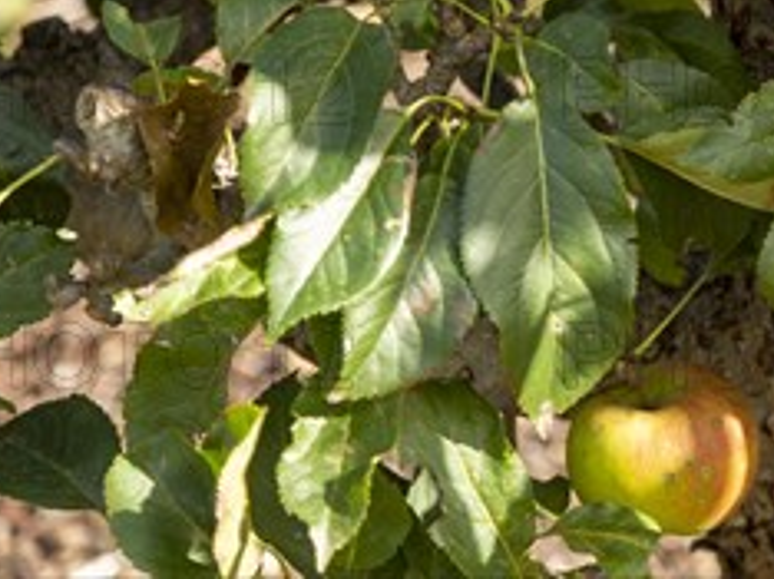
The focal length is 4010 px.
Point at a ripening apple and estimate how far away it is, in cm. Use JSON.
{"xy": [666, 448], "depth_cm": 135.9}
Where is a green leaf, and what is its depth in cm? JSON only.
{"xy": [550, 253], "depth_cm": 127.5}
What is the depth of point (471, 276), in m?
1.274
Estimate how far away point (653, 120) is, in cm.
132.0
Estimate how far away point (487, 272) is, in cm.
127.4
